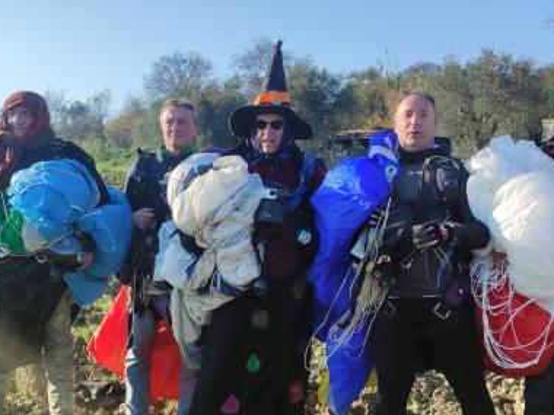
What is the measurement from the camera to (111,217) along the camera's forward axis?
3607 mm

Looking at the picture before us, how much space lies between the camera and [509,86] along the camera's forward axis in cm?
1917

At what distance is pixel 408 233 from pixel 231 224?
2.46ft

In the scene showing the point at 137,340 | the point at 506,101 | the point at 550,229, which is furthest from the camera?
the point at 506,101

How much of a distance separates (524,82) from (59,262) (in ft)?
57.7

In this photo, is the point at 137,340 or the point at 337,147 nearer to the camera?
the point at 137,340

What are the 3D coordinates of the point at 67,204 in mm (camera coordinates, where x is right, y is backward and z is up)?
(-953, -3503, 13)

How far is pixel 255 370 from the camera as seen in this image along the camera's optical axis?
334 centimetres

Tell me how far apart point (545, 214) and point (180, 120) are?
1864 millimetres

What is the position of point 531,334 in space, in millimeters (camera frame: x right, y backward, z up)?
(963, -2830, -480)

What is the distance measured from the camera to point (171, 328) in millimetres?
3745

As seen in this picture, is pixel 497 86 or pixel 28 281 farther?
pixel 497 86

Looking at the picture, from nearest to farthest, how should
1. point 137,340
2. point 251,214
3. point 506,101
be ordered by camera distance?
point 251,214, point 137,340, point 506,101

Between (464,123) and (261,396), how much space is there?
1709 centimetres

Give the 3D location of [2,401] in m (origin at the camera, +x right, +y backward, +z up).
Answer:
(-1.35, -3.79, -0.96)

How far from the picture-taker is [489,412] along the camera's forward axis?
2970 mm

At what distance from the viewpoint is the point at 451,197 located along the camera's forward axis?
9.58 feet

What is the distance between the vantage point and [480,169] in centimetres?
288

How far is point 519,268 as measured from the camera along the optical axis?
2.73m

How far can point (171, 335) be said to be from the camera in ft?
12.6

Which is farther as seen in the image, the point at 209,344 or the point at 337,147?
the point at 337,147

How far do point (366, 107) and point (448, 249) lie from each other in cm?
2161

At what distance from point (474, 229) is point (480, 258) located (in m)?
0.19
